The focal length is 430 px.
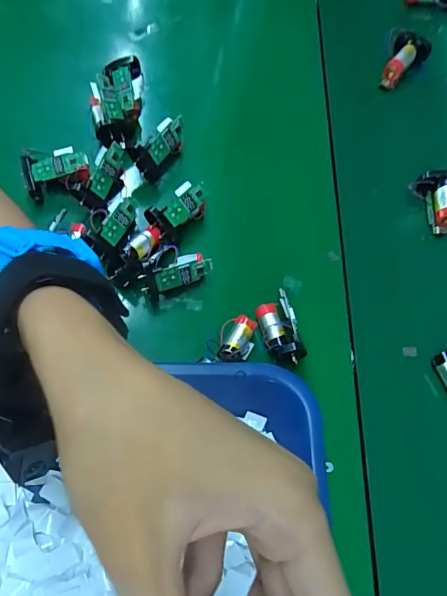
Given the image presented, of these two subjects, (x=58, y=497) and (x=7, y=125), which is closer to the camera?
(x=58, y=497)

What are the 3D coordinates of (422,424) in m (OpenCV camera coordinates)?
(0.154, 0.106, 0.346)

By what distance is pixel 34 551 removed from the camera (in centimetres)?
22.9

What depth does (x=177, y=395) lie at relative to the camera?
13.5 centimetres

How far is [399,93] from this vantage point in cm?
48.5

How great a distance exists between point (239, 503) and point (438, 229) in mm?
354

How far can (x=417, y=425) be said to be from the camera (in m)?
0.347

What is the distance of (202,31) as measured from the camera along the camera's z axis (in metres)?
0.581

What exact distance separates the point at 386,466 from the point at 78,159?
34.7 centimetres

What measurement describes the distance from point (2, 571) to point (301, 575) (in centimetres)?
21.0

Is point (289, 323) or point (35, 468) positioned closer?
point (35, 468)

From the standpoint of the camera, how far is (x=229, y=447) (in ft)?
0.411

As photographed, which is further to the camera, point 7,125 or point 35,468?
point 7,125

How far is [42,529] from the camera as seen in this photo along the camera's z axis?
0.239 meters

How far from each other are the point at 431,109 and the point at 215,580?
1.518ft

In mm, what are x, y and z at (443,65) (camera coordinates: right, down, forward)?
(201, -203, 509)

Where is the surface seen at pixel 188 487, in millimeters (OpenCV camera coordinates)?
(-11, 56, 115)

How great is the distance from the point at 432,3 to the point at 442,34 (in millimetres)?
30

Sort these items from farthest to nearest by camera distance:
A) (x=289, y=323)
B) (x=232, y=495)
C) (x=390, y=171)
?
1. (x=390, y=171)
2. (x=289, y=323)
3. (x=232, y=495)

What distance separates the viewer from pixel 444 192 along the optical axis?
410 millimetres

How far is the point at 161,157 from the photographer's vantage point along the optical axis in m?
0.383

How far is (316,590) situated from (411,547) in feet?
0.858

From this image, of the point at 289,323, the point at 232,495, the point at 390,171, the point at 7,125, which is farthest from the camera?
the point at 7,125
